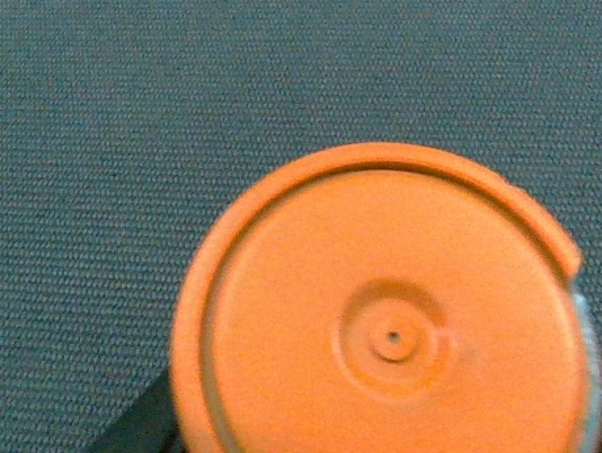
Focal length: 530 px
<question>Camera-to-surface at (130,336) range? (in mm) Number only.</question>
<answer>135</answer>
<question>How much larger is the depth of the surface at (177,126) than that of the surface at (325,217)? (in mm) Number only.</question>
<answer>93</answer>
<question>does the surface at (506,280) sit further than 30 mm away from the lens</question>
<answer>Yes.</answer>
<question>What's the spatial distance between the surface at (9,83) and the surface at (274,163)? (in mm) Number only.</question>
<answer>96</answer>
